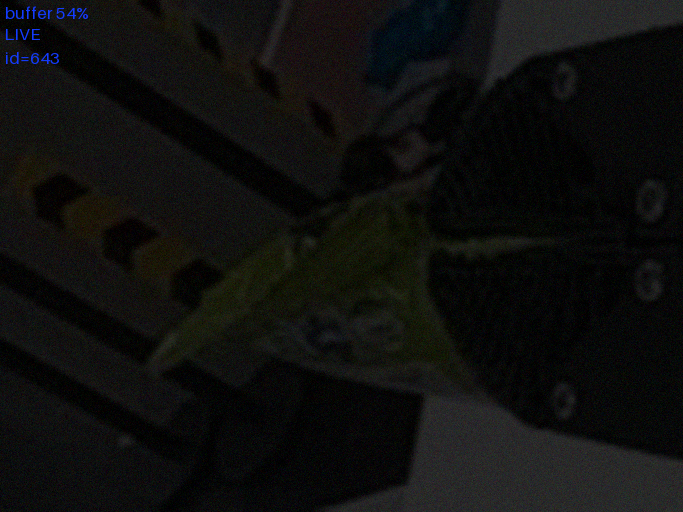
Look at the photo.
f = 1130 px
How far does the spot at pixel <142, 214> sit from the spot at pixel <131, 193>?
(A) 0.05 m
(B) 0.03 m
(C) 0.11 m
A
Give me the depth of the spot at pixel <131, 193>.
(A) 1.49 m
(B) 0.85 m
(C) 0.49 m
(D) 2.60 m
D
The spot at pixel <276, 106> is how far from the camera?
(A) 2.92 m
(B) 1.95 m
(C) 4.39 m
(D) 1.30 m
A
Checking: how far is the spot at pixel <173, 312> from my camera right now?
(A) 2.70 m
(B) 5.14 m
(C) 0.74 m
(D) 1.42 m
A
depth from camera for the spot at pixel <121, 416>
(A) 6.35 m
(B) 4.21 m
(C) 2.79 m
C
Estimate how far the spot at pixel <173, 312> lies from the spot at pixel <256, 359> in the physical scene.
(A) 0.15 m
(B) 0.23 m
B
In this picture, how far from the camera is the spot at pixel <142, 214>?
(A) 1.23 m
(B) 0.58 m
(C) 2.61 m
C
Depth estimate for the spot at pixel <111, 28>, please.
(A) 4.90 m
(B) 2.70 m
B
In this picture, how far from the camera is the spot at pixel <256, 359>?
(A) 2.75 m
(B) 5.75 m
A
